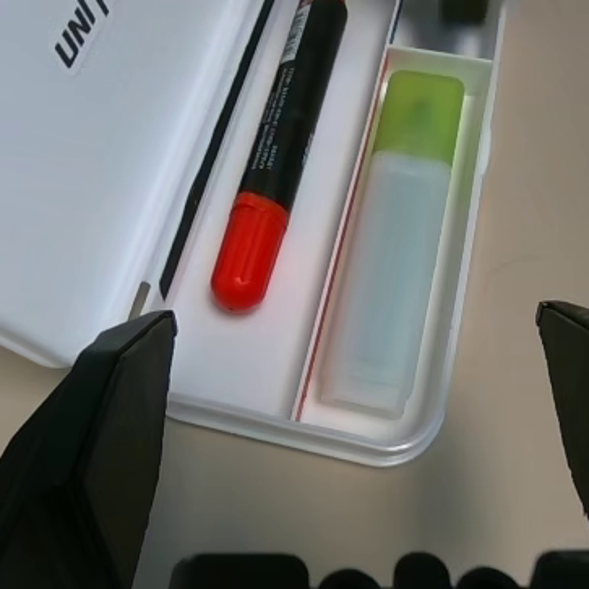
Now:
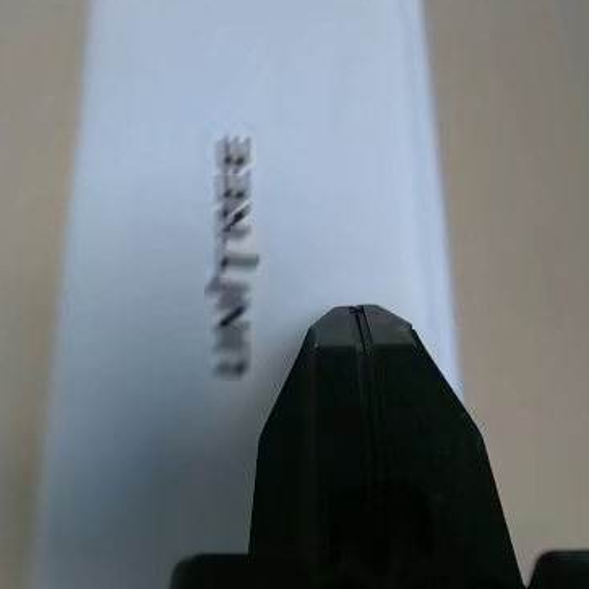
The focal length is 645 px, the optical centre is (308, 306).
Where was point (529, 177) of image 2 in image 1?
[572, 105]
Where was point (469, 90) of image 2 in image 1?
[538, 38]
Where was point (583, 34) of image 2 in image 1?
out of view
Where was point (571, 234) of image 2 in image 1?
out of view
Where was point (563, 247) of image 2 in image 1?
out of view
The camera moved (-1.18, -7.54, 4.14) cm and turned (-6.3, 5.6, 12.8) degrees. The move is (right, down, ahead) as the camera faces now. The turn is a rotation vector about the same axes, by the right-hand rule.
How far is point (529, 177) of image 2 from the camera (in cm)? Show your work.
In image 1: (572, 105)
Lens distortion: small
With the camera's turn undone = (572, 105) rotated by (6.3, -5.6, -12.8) degrees = (453, -16)
Parallax in y = -16 - 177 = -193 px
Pixels from centre = -16 - 306 = -322 px
Depth = (focal length * move down - pixels from centre * move ahead) / parallax = (645 * (-7.54) - (-322) * 4.14) / (-193) = (-4863.3 - (-1333.08)) / (-193) = -3530.22 / (-193) = 18.3 cm
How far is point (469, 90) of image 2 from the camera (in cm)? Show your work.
In image 1: (538, 38)
Lens distortion: small
With the camera's turn undone = (538, 38) rotated by (6.3, -5.6, -12.8) degrees = (406, -81)
Parallax in y = -81 - 90 = -171 px
Pixels from centre = -81 - 306 = -387 px
Depth = (focal length * move down - pixels from centre * move ahead) / parallax = (645 * (-7.54) - (-387) * 4.14) / (-171) = (-4863.3 - (-1602.18)) / (-171) = -3261.12 / (-171) = 19.1 cm
